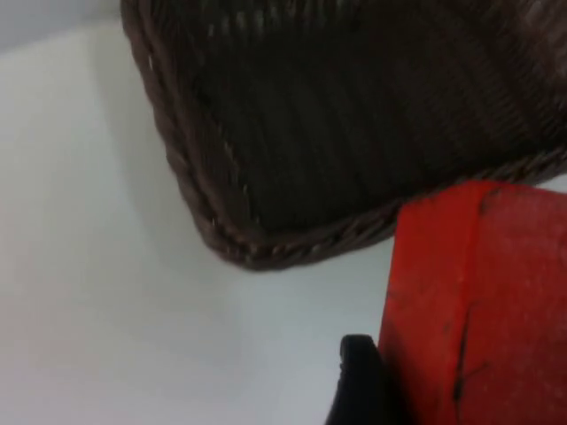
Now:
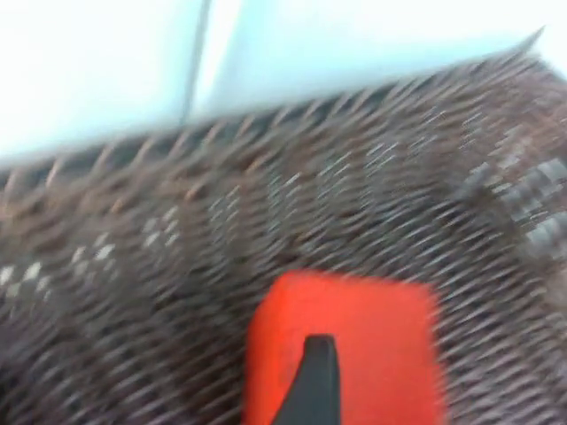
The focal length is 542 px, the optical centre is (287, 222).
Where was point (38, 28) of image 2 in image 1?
out of view
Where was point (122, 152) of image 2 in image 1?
out of view
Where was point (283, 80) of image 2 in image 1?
out of view
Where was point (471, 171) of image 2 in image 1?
out of view
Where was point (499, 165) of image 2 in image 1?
out of view
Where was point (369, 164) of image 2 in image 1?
out of view
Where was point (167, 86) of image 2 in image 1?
out of view
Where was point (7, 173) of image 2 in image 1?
out of view
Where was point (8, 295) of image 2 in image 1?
[202, 27]
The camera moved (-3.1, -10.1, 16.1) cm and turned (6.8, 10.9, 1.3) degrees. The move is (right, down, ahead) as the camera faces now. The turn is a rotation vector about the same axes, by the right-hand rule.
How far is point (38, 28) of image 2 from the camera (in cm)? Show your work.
Match in image 1: out of view, so can't triangulate
Depth ≈ 16.2 cm
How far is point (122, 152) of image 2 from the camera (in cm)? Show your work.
Match in image 1: out of view, so can't triangulate
Depth ≈ 16.6 cm
